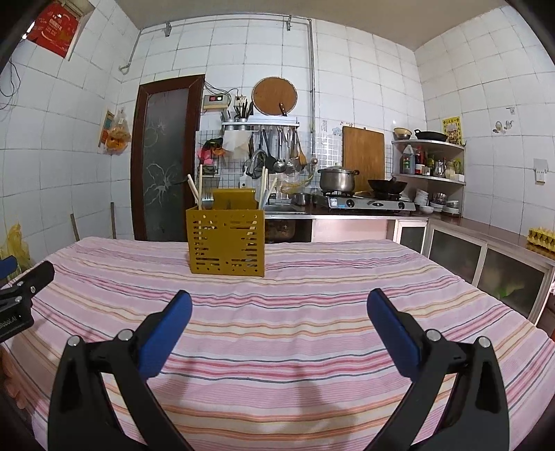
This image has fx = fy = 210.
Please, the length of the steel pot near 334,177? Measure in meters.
0.24 m

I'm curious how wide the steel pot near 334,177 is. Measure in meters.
0.17 m

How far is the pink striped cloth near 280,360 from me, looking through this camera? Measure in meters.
0.19 m

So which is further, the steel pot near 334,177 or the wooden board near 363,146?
the wooden board

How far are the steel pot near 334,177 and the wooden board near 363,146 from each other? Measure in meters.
0.65 m

